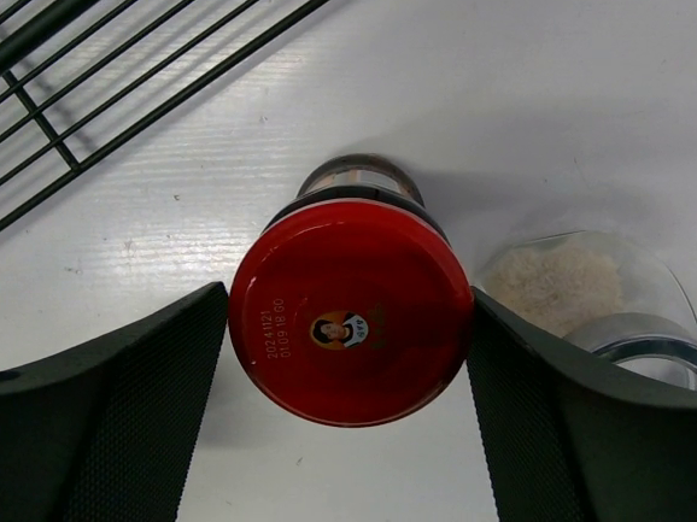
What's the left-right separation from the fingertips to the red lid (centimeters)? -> right: 0.4 centimeters
